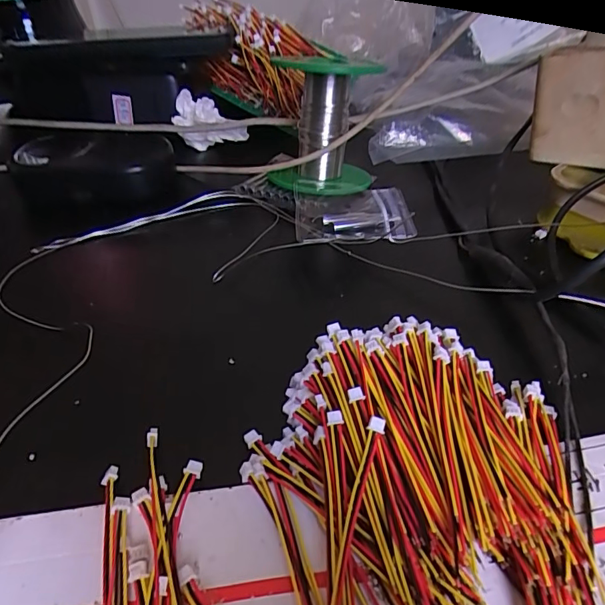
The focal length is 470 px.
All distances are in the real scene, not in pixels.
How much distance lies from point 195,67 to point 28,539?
0.281 meters

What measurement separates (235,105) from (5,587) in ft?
1.096

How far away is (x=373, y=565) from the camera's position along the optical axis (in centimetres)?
13.0

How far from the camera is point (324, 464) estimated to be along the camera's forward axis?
0.150m

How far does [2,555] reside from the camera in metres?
0.138

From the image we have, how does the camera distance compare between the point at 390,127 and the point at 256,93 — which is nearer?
the point at 390,127

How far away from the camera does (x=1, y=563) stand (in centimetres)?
13.6

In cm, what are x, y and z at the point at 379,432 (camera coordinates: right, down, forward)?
(2.4, 4.1, 14.6)

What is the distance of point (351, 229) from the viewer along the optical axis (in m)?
0.268

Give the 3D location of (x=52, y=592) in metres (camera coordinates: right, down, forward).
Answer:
(-0.069, 0.080, 0.129)

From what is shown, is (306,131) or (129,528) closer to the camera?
(129,528)

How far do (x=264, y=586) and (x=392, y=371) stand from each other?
0.080m

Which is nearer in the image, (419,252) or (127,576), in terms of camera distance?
(127,576)

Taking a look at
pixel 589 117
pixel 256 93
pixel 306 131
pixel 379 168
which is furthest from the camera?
pixel 256 93

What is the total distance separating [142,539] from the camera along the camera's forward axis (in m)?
0.138

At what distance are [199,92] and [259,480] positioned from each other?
278mm

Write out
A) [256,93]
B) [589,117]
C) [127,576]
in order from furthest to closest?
[256,93], [589,117], [127,576]

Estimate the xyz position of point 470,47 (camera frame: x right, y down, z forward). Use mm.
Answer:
(120, -182, 334)

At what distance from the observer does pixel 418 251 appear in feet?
0.839

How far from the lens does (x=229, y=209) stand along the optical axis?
0.292 meters

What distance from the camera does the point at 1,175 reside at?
0.298 meters

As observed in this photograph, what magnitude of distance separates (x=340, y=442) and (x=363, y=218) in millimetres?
153
